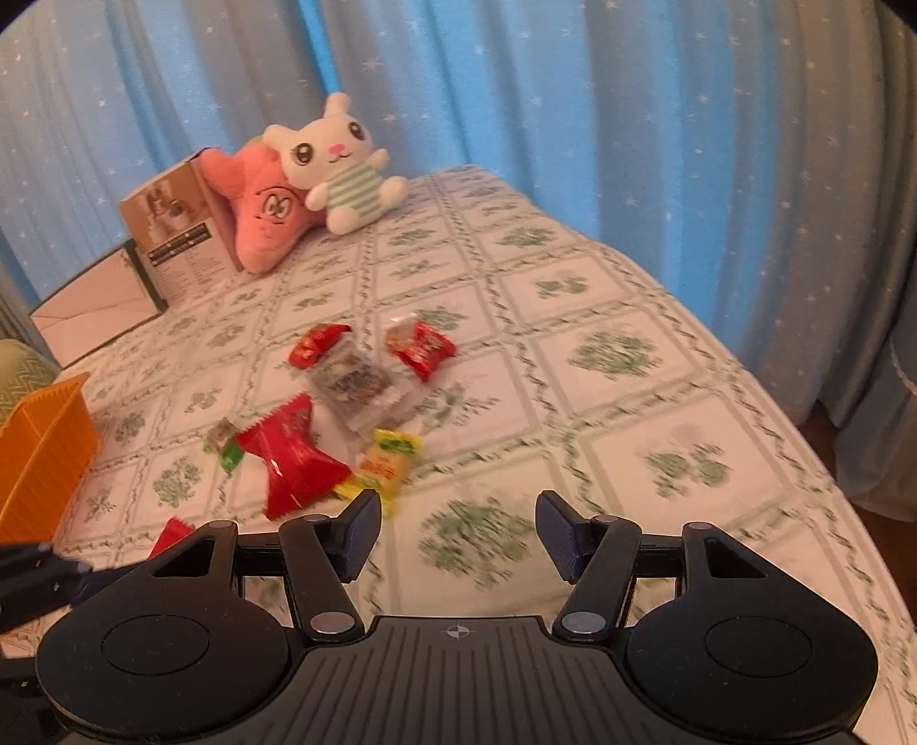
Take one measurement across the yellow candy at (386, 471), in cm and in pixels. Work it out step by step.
Physical size ≈ 2.6 cm
Opposite edges: (360, 457), (405, 481)
Size in the image = √((405 − 360)² + (481 − 457)²) = 51 px
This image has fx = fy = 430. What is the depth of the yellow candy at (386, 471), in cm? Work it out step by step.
Distance from the camera = focal length × physical size / size in the image = 430 × 2.6 / 51 = 21.9 cm
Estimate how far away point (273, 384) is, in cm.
30.1
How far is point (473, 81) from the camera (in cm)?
57.5
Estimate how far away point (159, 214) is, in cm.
43.6
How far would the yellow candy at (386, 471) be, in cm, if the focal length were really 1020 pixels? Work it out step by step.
Distance from the camera = focal length × physical size / size in the image = 1020 × 2.6 / 51 = 52.0 cm
